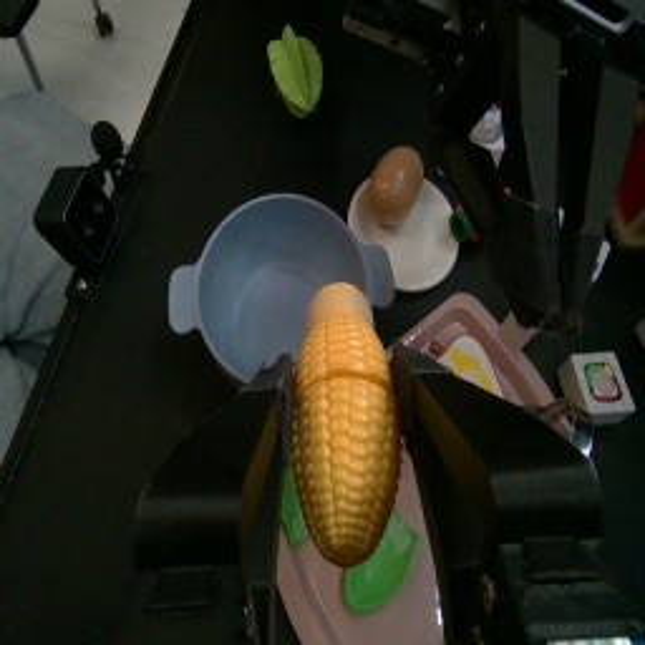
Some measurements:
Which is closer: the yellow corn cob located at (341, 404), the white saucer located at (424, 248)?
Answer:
yellow corn cob
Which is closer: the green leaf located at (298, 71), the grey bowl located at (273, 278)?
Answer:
grey bowl
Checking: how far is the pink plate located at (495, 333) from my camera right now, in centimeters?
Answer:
30.8
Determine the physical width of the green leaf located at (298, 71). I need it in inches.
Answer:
2.0
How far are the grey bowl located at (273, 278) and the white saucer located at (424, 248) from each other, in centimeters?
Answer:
13.2
